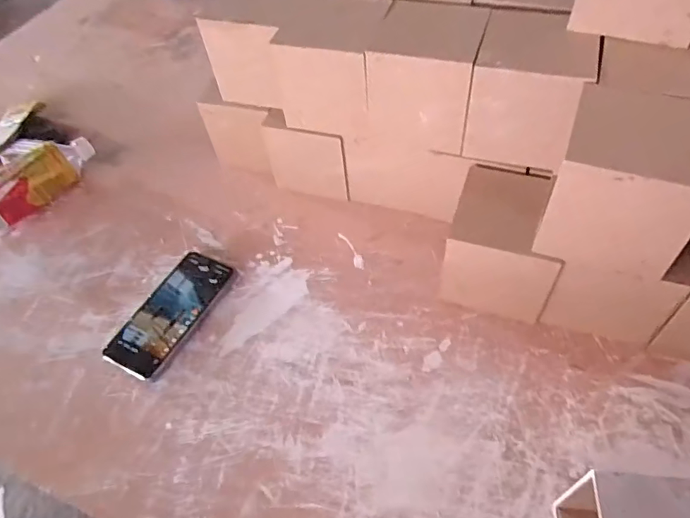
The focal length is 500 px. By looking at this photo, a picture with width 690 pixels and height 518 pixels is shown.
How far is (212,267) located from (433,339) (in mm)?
285

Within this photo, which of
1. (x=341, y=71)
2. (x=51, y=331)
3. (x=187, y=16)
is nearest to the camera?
(x=341, y=71)

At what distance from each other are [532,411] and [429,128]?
1.027 ft

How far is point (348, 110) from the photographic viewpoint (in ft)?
1.86

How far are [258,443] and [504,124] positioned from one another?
1.329ft

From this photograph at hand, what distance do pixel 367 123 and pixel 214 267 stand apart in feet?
0.84

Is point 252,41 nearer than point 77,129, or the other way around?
point 252,41

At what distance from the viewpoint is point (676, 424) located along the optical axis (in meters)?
0.47

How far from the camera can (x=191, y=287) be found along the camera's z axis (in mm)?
599

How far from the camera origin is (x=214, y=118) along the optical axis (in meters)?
0.68

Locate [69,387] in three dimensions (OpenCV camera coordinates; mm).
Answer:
(-302, 141, 546)

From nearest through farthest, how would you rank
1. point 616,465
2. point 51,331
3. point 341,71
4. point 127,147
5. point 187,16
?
1. point 616,465
2. point 341,71
3. point 51,331
4. point 127,147
5. point 187,16

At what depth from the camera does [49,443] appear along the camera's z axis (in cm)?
52.6

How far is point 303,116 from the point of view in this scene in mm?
598

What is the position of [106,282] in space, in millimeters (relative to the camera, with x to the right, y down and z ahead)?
(-301, 30, 629)

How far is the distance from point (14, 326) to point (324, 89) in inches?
18.67

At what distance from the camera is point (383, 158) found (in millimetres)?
610

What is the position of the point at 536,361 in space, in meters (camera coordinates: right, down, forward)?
(0.200, 0.107, 0.519)

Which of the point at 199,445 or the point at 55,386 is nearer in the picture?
the point at 199,445

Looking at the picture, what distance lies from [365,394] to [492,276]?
0.18 meters

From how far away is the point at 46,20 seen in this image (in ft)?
3.33

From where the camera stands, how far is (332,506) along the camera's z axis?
45.2cm

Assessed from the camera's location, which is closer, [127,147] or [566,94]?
[566,94]
